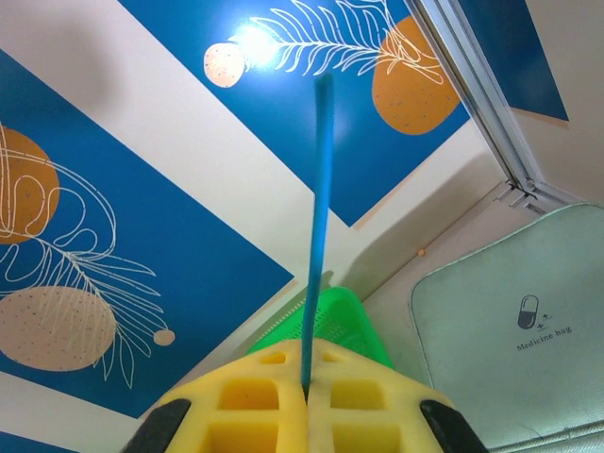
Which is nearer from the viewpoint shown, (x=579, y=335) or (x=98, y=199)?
(x=579, y=335)

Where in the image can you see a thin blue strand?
[319,236]

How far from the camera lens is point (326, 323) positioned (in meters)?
0.621

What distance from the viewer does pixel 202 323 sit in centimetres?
62.7

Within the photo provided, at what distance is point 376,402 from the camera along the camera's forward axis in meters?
0.073

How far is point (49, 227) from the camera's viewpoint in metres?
0.488

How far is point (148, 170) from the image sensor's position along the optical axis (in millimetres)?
485

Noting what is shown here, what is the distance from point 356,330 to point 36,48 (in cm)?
57.0

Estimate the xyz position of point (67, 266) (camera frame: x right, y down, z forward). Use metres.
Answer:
(-0.329, 0.057, 0.519)

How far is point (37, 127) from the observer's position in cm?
43.0

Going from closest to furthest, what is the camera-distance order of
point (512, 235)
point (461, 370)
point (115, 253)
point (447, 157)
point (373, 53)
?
point (461, 370) → point (512, 235) → point (373, 53) → point (115, 253) → point (447, 157)

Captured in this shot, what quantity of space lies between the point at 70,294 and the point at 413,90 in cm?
58.0

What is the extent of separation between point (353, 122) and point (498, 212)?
282mm

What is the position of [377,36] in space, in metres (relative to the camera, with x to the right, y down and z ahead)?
(0.099, -0.245, 0.475)

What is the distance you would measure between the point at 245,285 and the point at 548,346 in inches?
16.49

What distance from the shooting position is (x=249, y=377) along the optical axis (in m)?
0.073

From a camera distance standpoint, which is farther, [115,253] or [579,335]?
[115,253]

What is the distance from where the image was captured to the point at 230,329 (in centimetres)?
65.0
